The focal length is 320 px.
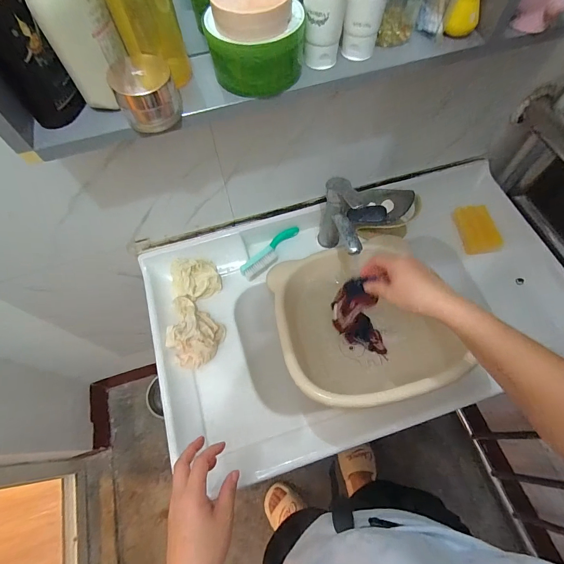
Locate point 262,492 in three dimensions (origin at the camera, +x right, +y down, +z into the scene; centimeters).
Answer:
(-7.5, 78.6, 121.0)

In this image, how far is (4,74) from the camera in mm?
294

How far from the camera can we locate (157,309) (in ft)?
2.072

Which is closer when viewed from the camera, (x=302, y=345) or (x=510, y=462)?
(x=302, y=345)

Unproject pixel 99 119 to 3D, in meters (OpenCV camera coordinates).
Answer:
(-0.206, -0.184, 0.365)

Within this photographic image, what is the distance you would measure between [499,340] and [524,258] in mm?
420

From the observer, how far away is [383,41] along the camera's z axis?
14.81 inches

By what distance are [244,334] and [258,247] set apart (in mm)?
192

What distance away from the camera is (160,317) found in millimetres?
626

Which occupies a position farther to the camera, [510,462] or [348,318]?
[510,462]

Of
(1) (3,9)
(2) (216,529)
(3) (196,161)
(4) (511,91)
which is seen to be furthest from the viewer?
(4) (511,91)

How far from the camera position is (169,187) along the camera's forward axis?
1.889 feet

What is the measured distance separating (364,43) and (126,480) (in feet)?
5.043

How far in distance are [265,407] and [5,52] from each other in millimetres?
562

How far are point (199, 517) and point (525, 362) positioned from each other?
1.256 feet

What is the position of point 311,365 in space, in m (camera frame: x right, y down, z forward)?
(0.058, 0.162, 0.625)

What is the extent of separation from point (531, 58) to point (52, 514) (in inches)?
73.40

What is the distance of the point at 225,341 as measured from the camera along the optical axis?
24.98 inches

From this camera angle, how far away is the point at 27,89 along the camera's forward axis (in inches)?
12.07

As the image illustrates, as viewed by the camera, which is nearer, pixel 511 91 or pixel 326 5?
pixel 326 5

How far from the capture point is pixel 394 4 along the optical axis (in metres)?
0.380

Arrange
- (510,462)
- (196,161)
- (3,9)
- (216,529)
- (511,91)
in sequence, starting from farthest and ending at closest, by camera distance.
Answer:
1. (510,462)
2. (511,91)
3. (196,161)
4. (216,529)
5. (3,9)

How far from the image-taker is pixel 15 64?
0.290 m
